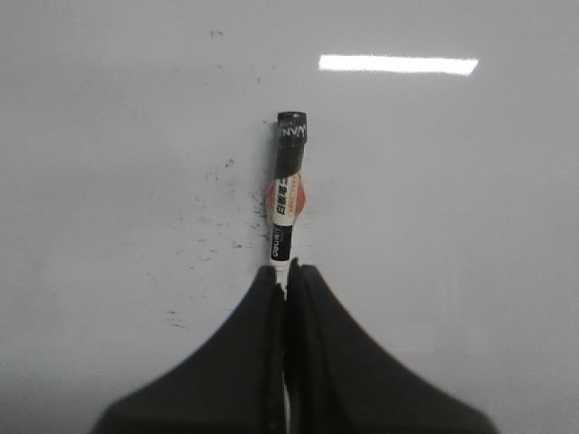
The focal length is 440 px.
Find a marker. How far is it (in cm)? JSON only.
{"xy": [286, 196], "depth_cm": 31.0}
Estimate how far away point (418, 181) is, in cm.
33.5
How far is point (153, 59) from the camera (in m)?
0.31
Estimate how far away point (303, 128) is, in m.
0.30
